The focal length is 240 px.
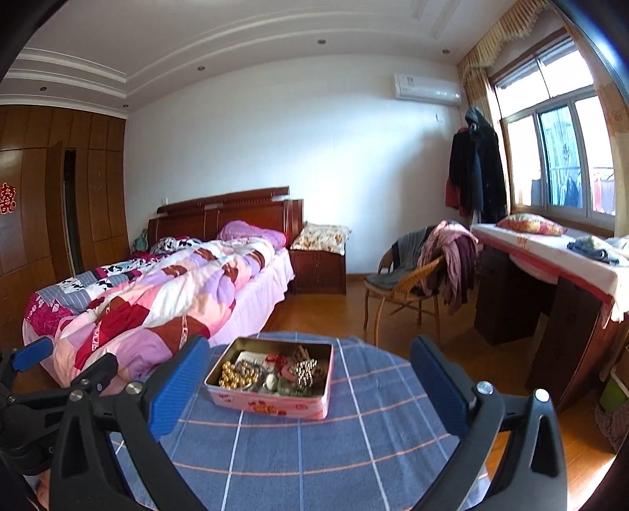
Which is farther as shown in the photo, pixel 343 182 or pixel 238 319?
pixel 343 182

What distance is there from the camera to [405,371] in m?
0.38

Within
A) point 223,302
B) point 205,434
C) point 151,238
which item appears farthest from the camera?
point 151,238

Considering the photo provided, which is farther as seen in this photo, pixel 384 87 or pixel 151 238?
pixel 151 238

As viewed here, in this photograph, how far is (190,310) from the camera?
0.85m

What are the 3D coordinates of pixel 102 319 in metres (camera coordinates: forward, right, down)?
(0.699, -0.832, 0.208)

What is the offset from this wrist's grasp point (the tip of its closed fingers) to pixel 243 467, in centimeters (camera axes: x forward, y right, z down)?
(9.6, -8.4, 22.3)

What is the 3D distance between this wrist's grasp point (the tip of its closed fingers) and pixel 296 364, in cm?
29.0

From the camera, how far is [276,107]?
7.500 feet

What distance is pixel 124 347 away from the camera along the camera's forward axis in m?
0.56

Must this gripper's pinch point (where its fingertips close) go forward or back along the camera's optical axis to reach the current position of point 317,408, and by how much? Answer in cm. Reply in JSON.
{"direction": "forward", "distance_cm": 17.6}

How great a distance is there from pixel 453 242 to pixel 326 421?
1052 mm

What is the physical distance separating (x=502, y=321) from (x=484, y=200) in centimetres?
109.0

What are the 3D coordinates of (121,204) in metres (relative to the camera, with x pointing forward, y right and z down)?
(2.785, -2.833, -0.971)

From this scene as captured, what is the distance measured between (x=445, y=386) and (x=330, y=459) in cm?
26.4

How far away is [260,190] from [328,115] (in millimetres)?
1132

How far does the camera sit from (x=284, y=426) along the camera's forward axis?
301mm

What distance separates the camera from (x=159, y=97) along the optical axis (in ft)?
7.64

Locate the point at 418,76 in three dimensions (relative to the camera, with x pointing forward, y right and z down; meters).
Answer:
(1.872, 1.282, -2.207)

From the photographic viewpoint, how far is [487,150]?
1.50m

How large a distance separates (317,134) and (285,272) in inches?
60.14

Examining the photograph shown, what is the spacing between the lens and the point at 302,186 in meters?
2.50

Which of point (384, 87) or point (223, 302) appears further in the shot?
point (384, 87)

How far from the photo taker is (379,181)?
7.808 ft

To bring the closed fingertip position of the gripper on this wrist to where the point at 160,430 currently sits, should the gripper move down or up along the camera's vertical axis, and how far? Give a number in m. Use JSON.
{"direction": "down", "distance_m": 0.021}

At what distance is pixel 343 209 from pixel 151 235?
2.42 metres

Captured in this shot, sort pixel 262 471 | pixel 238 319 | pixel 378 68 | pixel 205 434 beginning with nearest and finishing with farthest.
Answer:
pixel 262 471
pixel 205 434
pixel 238 319
pixel 378 68
